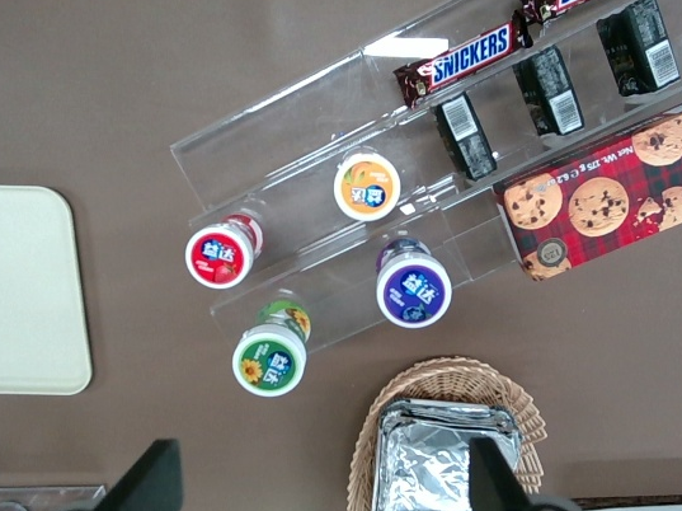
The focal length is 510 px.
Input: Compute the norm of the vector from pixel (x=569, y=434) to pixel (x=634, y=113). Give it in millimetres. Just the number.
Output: 396
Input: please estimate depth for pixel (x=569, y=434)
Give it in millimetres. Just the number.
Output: 631
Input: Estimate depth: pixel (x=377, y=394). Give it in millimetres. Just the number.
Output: 623
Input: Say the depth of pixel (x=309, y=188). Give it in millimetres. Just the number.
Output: 571
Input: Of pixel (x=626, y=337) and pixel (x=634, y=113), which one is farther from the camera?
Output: pixel (x=626, y=337)
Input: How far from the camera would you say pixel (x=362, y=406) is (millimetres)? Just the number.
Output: 629
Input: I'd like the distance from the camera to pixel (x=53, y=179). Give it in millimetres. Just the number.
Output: 590
